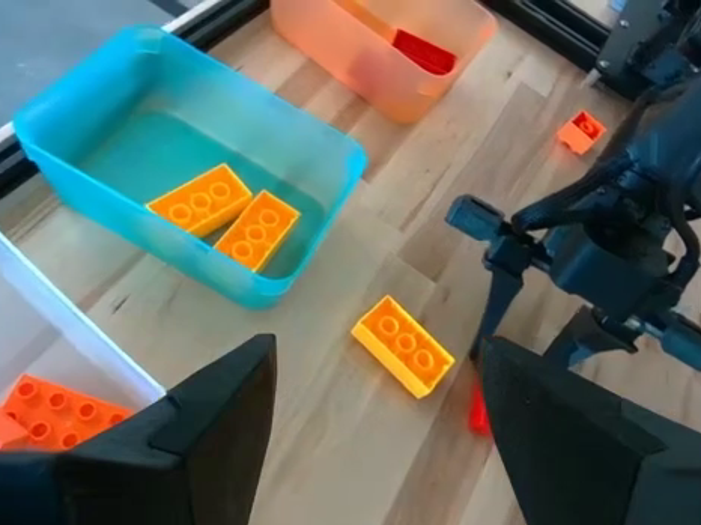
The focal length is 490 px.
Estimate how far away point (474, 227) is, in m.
0.318
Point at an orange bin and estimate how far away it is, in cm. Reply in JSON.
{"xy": [343, 30], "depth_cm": 40.6}
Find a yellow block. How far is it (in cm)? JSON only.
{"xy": [250, 242], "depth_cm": 32.9}
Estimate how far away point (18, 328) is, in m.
0.285
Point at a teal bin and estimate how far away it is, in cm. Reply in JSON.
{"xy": [152, 113], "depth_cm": 37.7}
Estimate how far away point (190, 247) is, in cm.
27.8
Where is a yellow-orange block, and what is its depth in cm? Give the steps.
Position in the image: (390, 333)
Opposite edges: (368, 313), (438, 381)
Apparent span = sqrt((438 - 368)^2 + (381 - 313)^2) = 98 px
Physical span ≈ 6.5 cm
Distance from the camera = focal length * physical span / apparent span = 490 * 6.5 / 98 = 32.5 cm
